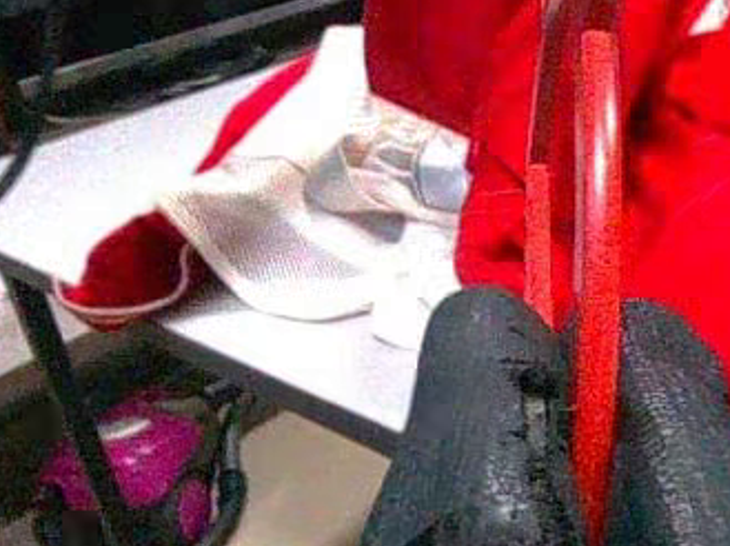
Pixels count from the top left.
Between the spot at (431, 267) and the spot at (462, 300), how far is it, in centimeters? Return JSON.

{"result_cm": 31.3}

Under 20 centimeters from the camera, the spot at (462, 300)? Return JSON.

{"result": true}

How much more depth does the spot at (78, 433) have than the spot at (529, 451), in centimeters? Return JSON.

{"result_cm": 84.2}

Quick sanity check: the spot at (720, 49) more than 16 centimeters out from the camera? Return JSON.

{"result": true}

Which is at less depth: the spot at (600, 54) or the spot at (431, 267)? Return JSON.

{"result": "spot at (600, 54)"}

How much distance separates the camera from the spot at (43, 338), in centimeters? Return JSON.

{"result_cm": 85.7}

